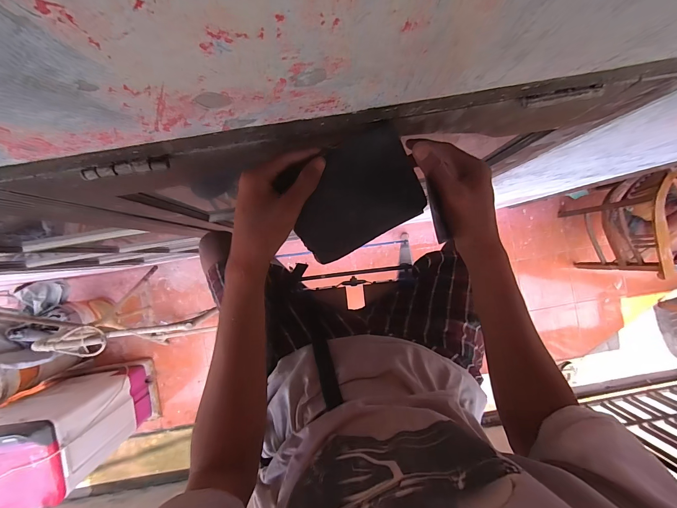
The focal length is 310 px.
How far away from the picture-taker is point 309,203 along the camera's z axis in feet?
1.098

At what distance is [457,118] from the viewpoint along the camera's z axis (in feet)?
1.146

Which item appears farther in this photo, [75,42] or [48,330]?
[48,330]

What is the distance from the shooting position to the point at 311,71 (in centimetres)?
19.9

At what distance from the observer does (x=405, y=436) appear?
13.64 inches

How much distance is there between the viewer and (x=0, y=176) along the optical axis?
303 mm

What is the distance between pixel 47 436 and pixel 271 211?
2042 millimetres

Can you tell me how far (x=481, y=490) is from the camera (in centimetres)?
26.3

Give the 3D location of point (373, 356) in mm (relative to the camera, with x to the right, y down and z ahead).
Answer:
(51, 148, 446)

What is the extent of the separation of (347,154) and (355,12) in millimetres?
172

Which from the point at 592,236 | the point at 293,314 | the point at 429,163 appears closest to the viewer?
the point at 429,163

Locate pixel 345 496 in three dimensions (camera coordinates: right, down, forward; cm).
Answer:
(0.7, 22.5, 28.8)

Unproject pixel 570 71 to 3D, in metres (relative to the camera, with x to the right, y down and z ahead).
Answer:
(0.200, -0.158, 0.267)

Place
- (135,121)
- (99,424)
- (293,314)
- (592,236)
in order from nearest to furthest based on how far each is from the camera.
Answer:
1. (135,121)
2. (293,314)
3. (99,424)
4. (592,236)

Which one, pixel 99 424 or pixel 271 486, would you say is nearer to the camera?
pixel 271 486

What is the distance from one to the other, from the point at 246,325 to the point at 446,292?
38.2 cm

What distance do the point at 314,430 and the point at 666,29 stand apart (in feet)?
1.631

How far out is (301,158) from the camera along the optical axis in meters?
0.311

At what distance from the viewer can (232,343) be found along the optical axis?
317mm

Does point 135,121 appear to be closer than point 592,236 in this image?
Yes

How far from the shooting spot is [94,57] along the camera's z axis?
15.6 centimetres

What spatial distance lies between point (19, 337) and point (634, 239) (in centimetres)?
390.9

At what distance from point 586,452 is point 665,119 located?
1.906 feet
